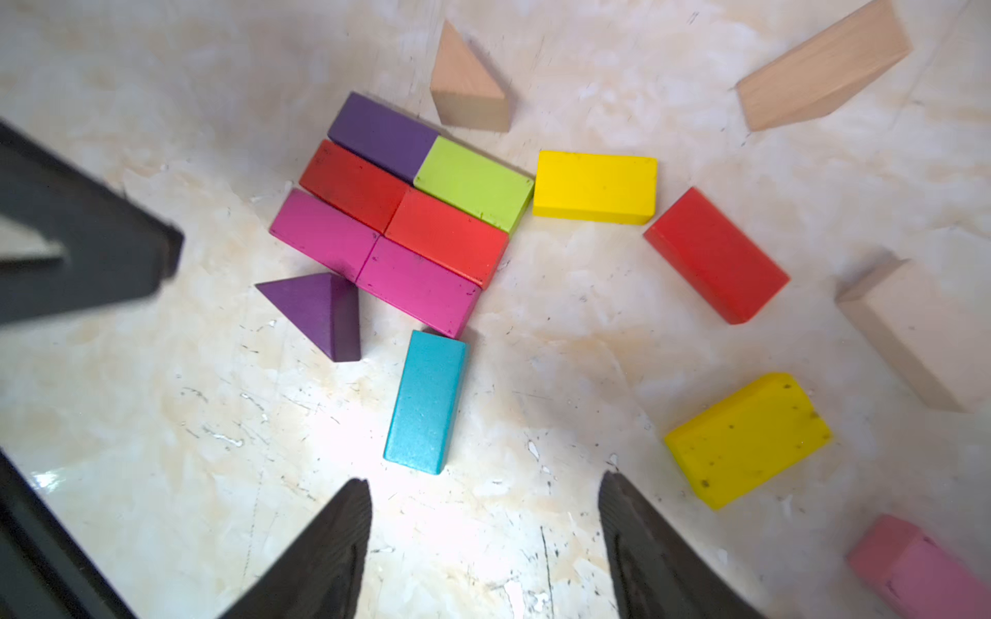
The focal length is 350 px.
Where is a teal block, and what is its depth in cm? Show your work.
Position in the image: (426, 401)
Edges: (397, 394), (457, 408)
Apparent size = √((457 − 397)² + (408 − 394)²) = 62 px
Real size ≈ 3.1 cm
Distance from the camera = focal length × real size ÷ apparent size = 350 × 3.1 ÷ 62 = 17.5 cm
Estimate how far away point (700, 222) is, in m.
0.172
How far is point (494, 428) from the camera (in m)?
0.182
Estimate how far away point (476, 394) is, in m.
0.186
